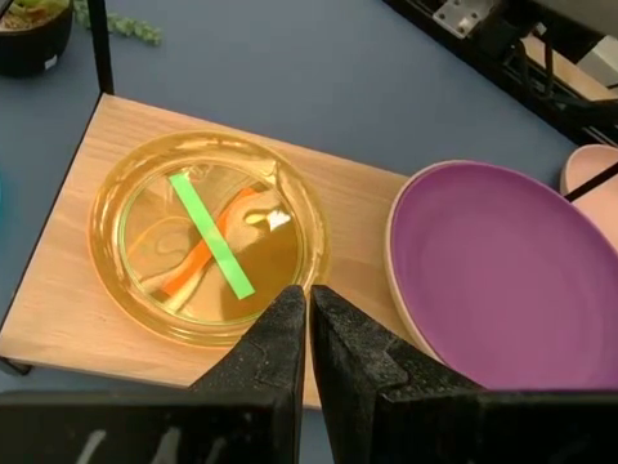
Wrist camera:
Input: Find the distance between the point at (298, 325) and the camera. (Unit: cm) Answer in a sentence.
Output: The estimated depth of the point at (298, 325) from the camera is 8.0 cm.
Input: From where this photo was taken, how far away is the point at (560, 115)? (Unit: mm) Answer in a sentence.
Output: The point at (560, 115) lies at roughly 564 mm from the camera.
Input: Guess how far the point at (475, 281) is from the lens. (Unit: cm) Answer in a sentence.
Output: From where the picture was taken, the point at (475, 281) is about 32.8 cm away.
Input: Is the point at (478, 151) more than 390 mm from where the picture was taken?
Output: Yes.
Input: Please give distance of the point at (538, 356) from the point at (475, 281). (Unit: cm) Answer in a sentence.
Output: The direct distance between the point at (538, 356) and the point at (475, 281) works out to 6.5 cm.
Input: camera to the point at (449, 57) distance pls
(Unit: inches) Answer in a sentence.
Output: The point at (449, 57) appears at a camera distance of 22.7 in.
